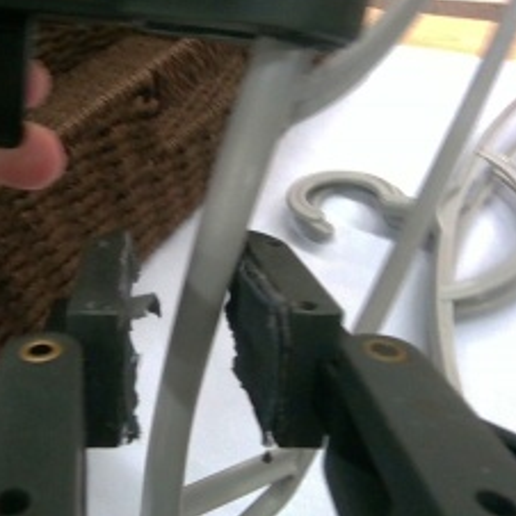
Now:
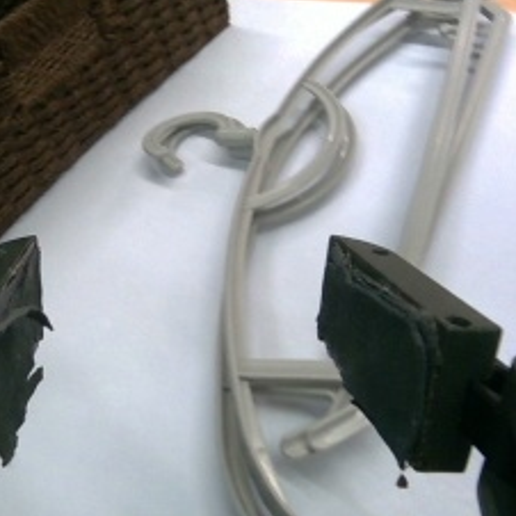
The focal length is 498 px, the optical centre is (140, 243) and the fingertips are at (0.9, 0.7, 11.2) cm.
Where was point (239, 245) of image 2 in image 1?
[440, 338]
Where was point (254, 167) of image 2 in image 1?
[444, 248]
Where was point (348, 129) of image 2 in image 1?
out of view
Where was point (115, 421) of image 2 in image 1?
out of view
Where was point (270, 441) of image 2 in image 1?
out of view
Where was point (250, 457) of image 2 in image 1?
out of view
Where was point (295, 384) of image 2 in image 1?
out of view
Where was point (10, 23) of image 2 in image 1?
[171, 59]
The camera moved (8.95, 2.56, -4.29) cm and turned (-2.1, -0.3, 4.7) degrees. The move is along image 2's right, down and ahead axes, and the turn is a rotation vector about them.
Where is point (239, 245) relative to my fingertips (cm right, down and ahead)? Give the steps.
Match in image 1: (440, 338)
Lens distortion: small
With the camera's turn undone = (440, 338) rotated by (2.1, 0.3, -4.7) degrees = (448, 295)
Parallax in x = 448 - 239 = 209 px
Pixels from centre = 448 - 140 = 308 px
Depth = (focal length · move right - pixels from centre · move ahead) / parallax = (498 · 8.95 - 308 · (-4.29)) / 209 = (4457.1 - (-1321.32)) / 209 = 5778.42 / 209 = 27.6 cm
Right of the camera = (x - centre x) · depth / focal length = (239 - 140) · 27.6 / 498 = 5.5 cm
Down from the camera = (y - centre y) · depth / focal length = (245 - 243) · 27.6 / 498 = 0.1 cm
From the fingertips = (right, down, depth) - fingertips = (5.5, 0.1, 27.6) - (0.9, 0.7, 11.2) = (4.6, -0.6, 16.4) cm
Is that point where the fingertips would close? no
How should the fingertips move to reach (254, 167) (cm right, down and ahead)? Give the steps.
Match in image 1: (444, 248)
Lens distortion: small
With the camera's turn undone = (444, 248) rotated by (2.1, 0.3, -4.7) degrees = (447, 205)
Parallax in x = 447 - 254 = 193 px
Pixels from centre = 447 - 140 = 307 px
Depth = (focal length · move right - pixels from centre · move ahead) / parallax = (498 · 8.95 - 307 · (-4.29)) / 193 = (4457.1 - (-1317.03)) / 193 = 5774.13 / 193 = 29.9 cm
Right of the camera = (x - centre x) · depth / focal length = (254 - 140) · 29.9 / 498 = 6.8 cm
Down from the camera = (y - centre y) · depth / focal length = (167 - 243) · 29.9 / 498 = -4.6 cm
From the fingertips = (right, down, depth) - fingertips = (6.8, -4.6, 29.9) - (0.9, 0.7, 11.2) = (5.9, -5.3, 18.7) cm
Is that point where the fingertips would close? no
